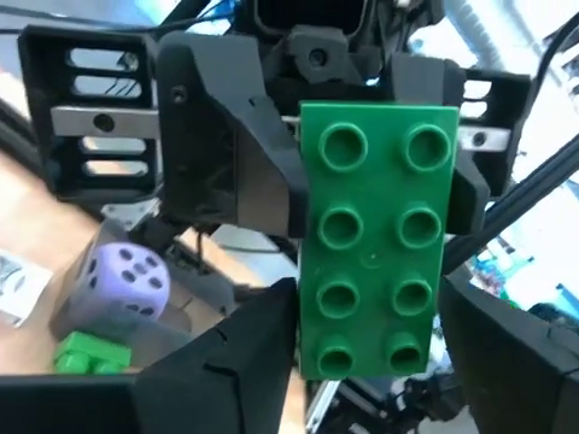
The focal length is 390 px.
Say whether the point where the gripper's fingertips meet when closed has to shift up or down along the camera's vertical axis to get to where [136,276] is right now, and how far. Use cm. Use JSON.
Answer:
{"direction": "down", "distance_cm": 4.5}

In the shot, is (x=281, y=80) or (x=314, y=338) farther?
(x=281, y=80)

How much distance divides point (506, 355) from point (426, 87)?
92 mm

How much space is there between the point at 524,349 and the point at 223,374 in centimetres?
5.0

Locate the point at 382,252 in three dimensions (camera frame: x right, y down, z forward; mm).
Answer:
(22, 8, 91)

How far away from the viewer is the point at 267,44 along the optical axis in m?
0.163

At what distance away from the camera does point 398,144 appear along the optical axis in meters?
0.083

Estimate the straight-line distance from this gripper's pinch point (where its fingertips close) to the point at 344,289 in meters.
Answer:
0.017

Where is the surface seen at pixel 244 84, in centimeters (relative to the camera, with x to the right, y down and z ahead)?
(-1.3, -3.9, 11.8)

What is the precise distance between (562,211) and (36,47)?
16.732 ft

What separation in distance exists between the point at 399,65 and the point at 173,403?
12.5 centimetres

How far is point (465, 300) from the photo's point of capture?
85 millimetres

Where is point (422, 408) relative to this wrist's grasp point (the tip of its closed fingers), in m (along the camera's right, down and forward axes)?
(0.244, 0.361, 0.641)

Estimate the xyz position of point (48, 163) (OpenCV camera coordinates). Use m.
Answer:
(-0.079, -0.018, 0.137)

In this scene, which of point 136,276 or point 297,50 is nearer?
point 297,50

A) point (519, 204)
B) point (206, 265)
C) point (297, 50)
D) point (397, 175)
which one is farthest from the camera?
point (206, 265)

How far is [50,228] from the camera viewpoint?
0.524 meters

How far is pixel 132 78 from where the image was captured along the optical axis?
0.470 ft

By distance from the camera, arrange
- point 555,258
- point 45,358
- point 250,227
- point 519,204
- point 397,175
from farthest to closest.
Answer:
point 555,258 → point 519,204 → point 45,358 → point 250,227 → point 397,175

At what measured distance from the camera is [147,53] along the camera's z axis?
14.0cm

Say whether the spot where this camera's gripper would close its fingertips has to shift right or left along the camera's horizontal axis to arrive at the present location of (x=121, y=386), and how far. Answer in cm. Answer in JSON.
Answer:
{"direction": "left", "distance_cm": 3.7}

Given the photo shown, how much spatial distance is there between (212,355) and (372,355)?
48 millimetres

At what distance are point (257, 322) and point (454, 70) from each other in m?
0.117

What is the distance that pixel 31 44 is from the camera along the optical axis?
0.414 ft

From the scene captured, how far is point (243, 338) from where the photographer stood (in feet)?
0.233

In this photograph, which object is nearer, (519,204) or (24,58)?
(24,58)

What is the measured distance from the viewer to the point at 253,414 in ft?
0.222
